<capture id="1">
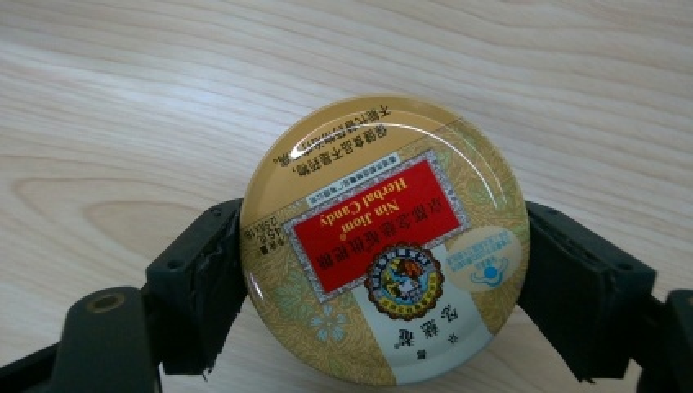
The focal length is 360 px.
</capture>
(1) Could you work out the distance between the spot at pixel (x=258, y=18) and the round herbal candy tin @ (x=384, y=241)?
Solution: Around 11.0 centimeters.
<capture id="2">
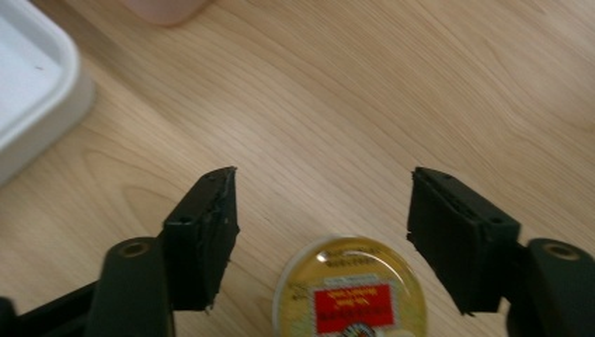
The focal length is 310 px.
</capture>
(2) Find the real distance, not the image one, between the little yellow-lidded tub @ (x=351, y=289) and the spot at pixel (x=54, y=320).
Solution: Around 10.6 centimeters.
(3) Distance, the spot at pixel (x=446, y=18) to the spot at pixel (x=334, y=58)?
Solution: Around 9.1 centimeters.
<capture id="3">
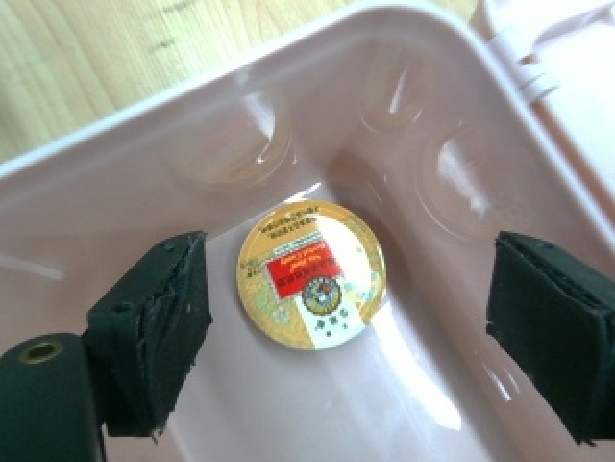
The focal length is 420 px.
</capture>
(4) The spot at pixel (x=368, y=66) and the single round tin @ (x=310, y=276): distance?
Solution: Around 9.6 centimeters.
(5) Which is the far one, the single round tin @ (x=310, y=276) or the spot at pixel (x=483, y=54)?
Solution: The single round tin @ (x=310, y=276).
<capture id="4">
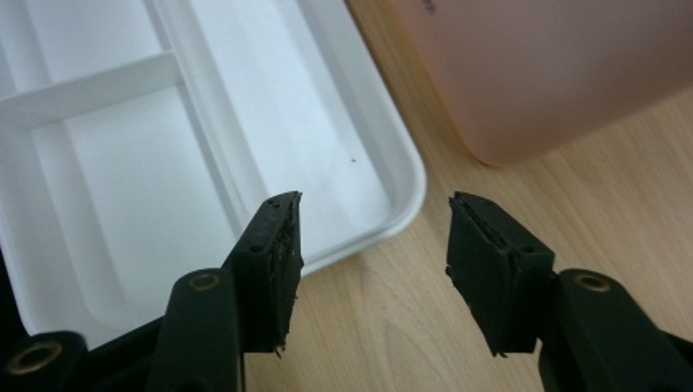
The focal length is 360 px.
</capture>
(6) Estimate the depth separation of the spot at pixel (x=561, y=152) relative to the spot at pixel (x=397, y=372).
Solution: Around 3.6 centimeters.
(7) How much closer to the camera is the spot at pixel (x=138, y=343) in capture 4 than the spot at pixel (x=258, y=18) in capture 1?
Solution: 7.7 centimeters.
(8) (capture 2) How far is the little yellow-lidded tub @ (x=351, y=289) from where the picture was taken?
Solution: Around 13.4 centimeters.
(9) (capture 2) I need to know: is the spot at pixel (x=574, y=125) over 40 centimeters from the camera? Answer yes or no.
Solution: No.
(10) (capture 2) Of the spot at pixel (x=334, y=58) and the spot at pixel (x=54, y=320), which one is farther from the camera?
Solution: The spot at pixel (x=334, y=58).
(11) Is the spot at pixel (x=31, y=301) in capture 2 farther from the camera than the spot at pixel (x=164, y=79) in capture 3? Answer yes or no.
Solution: No.
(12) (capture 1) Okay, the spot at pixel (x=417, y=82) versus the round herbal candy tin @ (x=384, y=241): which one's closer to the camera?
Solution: The round herbal candy tin @ (x=384, y=241).
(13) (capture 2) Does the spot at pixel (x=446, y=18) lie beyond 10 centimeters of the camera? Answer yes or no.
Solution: Yes.
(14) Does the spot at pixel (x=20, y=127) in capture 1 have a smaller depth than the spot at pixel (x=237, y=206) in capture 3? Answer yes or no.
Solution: Yes.
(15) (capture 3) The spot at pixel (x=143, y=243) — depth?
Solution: Around 17.1 centimeters.
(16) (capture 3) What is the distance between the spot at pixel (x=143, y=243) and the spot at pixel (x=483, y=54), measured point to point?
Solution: Around 13.9 centimeters.
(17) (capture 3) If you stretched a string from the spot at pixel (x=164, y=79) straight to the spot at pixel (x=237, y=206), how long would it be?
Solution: Around 10.0 centimeters.
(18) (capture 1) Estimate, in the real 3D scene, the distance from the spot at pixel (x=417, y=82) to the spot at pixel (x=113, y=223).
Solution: Around 12.6 centimeters.
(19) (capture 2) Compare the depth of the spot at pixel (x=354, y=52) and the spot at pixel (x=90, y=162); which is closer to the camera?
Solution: The spot at pixel (x=90, y=162).
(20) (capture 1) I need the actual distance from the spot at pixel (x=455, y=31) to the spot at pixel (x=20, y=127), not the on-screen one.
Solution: Around 17.1 centimeters.
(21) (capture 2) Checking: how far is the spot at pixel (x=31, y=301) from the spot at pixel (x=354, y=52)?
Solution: Around 21.5 centimeters.
